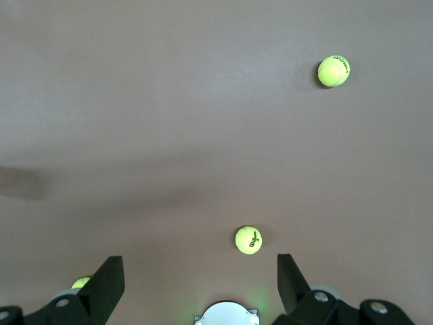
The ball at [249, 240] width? 0.068 metres.
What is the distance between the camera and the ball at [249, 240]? 0.649 metres.
